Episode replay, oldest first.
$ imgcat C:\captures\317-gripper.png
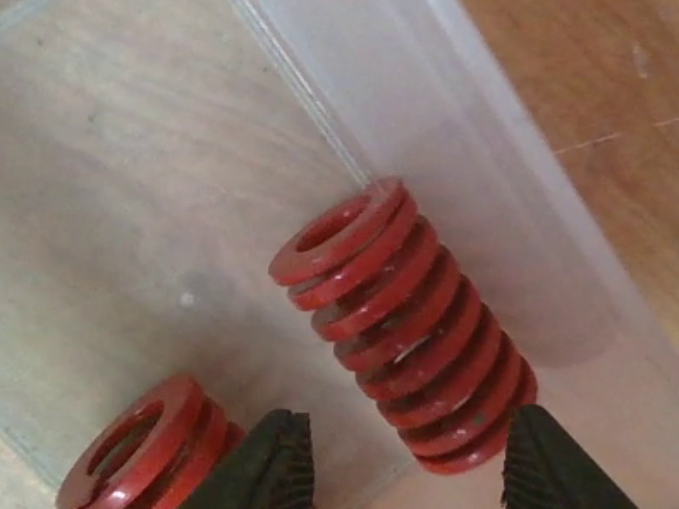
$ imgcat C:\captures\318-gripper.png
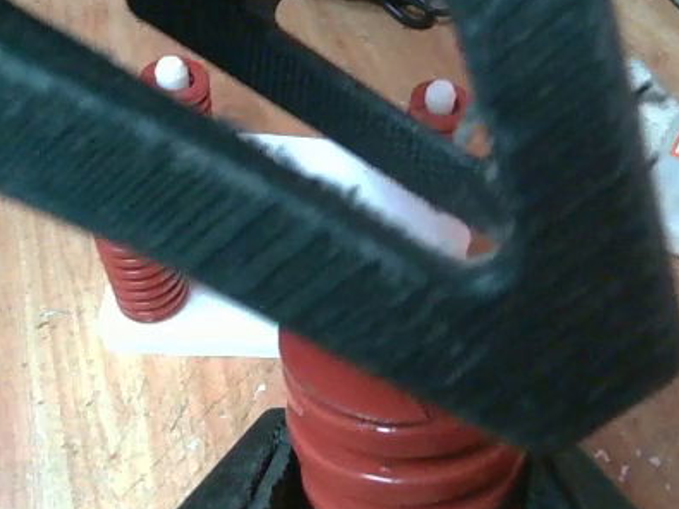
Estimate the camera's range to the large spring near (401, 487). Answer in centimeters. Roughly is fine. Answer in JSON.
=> {"result_cm": 7}
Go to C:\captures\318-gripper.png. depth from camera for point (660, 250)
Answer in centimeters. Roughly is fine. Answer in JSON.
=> {"result_cm": 4}
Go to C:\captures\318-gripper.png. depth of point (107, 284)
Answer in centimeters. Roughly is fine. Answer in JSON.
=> {"result_cm": 31}
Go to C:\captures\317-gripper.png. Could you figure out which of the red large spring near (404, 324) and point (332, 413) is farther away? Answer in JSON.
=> {"result": "point (332, 413)"}
